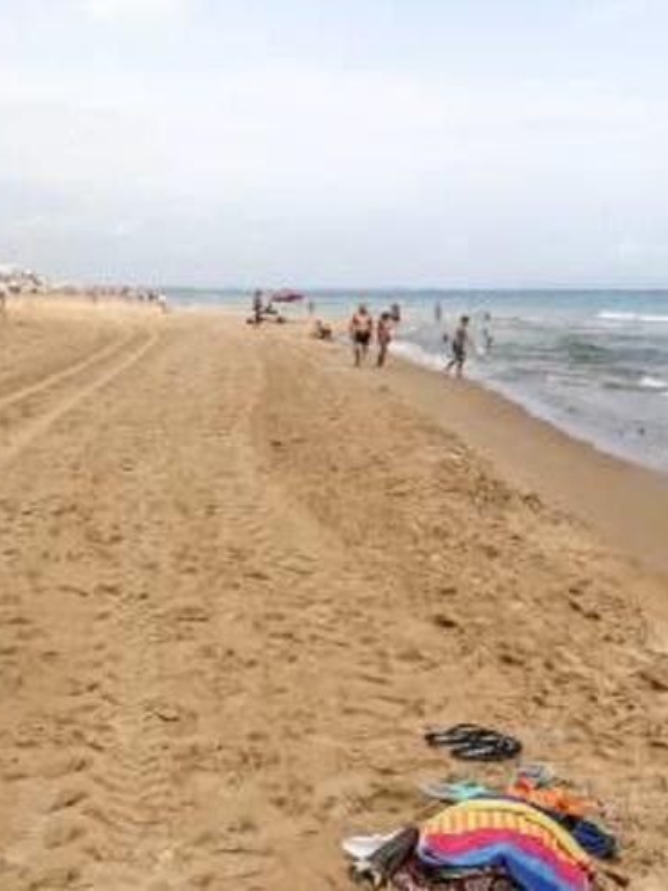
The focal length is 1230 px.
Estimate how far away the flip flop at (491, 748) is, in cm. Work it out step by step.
Endpoints: (449, 753), (523, 745)
Physical size ≈ 31.4 cm
Size in pixels = √((523 − 449)² + (753 − 745)²) = 74 px
Distance from the camera = focal length × physical size / size in pixels = 1230 × 31.4 / 74 = 521.9 cm
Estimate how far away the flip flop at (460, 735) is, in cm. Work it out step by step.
Endpoints: (423, 738), (495, 730)
Physical size ≈ 31.7 cm
Size in pixels = √((495 − 423)² + (738 − 730)²) = 72 px
Distance from the camera = focal length × physical size / size in pixels = 1230 × 31.7 / 72 = 541.5 cm
